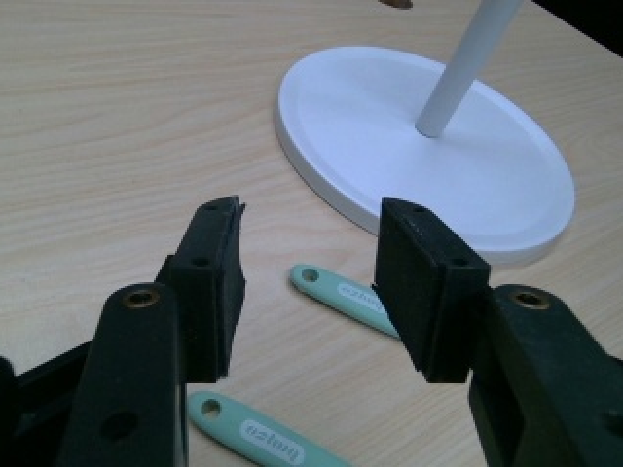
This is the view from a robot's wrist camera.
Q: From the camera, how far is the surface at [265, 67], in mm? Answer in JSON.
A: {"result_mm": 315}
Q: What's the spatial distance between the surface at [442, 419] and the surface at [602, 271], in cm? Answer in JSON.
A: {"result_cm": 16.1}
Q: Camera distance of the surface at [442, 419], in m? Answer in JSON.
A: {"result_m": 0.179}
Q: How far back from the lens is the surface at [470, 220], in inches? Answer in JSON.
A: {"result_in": 9.8}
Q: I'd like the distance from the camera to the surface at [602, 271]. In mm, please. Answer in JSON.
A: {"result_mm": 268}
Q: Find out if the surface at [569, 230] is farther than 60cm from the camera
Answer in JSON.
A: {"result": false}
